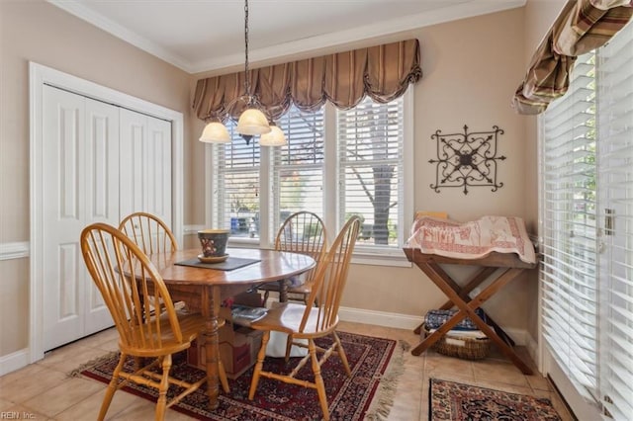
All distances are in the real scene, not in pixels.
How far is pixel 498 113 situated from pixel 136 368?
10.4 feet

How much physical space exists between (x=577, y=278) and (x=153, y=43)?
12.9ft

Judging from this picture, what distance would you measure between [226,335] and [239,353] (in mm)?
152

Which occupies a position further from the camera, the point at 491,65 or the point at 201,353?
the point at 491,65

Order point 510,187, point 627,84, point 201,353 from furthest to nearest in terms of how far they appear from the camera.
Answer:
1. point 510,187
2. point 201,353
3. point 627,84

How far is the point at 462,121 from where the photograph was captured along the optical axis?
2635mm

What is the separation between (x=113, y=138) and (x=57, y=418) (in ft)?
7.12

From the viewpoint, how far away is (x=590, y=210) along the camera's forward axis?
148 cm

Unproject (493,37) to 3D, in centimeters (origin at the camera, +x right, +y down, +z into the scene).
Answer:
(141, -138, 254)

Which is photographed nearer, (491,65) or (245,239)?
(491,65)

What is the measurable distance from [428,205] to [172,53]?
10.1 ft

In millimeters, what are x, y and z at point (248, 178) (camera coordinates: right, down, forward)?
(-752, -357, 3537)

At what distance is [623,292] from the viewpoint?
1229mm

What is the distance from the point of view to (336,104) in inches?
114

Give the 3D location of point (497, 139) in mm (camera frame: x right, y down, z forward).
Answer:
(1445, -563, 2537)

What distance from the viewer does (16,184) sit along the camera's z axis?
7.23ft

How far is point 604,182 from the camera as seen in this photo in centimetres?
134

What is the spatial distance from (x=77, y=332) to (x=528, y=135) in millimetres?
3879

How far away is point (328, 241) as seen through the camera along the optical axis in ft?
10.0

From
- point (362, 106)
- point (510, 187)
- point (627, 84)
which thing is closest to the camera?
point (627, 84)

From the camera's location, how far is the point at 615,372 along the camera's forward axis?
1192mm

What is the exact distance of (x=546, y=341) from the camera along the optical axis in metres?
2.03

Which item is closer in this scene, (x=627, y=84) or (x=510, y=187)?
(x=627, y=84)
